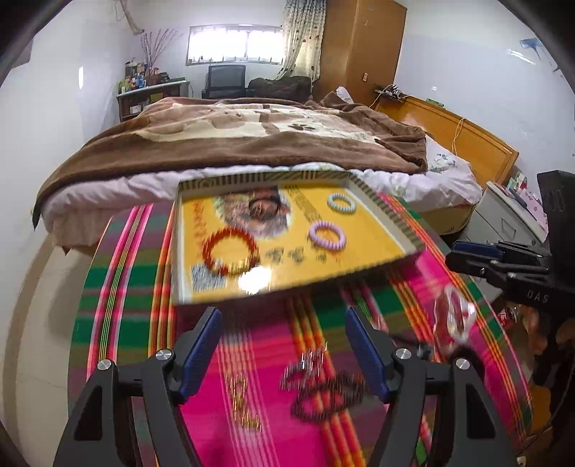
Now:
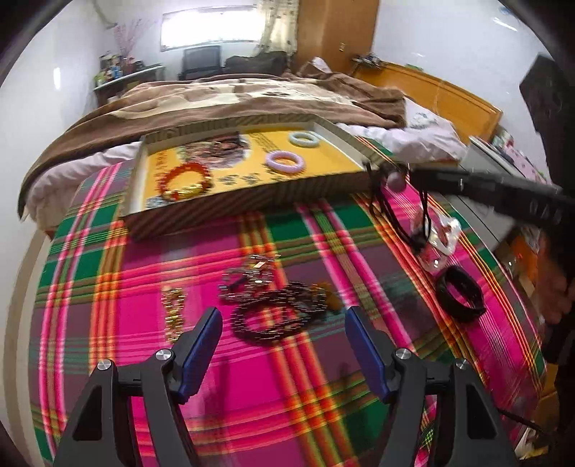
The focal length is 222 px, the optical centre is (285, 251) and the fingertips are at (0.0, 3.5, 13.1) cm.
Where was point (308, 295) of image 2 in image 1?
[352, 383]
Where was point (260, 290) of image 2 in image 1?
[313, 380]
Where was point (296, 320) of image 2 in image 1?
[341, 402]
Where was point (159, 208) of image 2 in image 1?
[214, 301]
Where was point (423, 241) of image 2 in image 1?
[444, 326]
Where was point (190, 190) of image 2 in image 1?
[238, 268]
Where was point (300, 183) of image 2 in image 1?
[348, 275]
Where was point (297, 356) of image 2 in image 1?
[341, 432]
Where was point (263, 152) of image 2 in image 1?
[305, 219]
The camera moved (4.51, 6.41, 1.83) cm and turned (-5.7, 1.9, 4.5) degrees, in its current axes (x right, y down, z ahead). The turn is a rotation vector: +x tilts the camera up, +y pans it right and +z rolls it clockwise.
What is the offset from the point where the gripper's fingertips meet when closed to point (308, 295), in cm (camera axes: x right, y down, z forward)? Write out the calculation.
In image 1: (352, 383)
Lens distortion: too large to triangulate
Depth by eye ≈ 16.2 cm
Right of the camera = (x - centre x) × depth / focal length = (308 - 285) × 16.2 / 222 = 1.7 cm
Down from the camera = (y - centre y) × depth / focal length = (295 - 251) × 16.2 / 222 = 3.2 cm
From the fingertips = (right, down, depth) - fingertips = (1.7, 3.2, 16.2) - (0.0, 3.5, 13.1) = (1.7, -0.3, 3.1) cm
Between the fingers? no
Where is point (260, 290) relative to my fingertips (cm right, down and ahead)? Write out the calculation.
In image 1: (313, 380)
Lens distortion: too large to triangulate
Depth by eye ≈ 16.3 cm
Right of the camera = (x - centre x) × depth / focal length = (260 - 285) × 16.3 / 222 = -1.8 cm
Down from the camera = (y - centre y) × depth / focal length = (290 - 251) × 16.3 / 222 = 2.9 cm
From the fingertips = (right, down, depth) - fingertips = (-1.8, 2.9, 16.3) - (0.0, 3.5, 13.1) = (-1.8, -0.6, 3.2) cm
Between the fingers? no
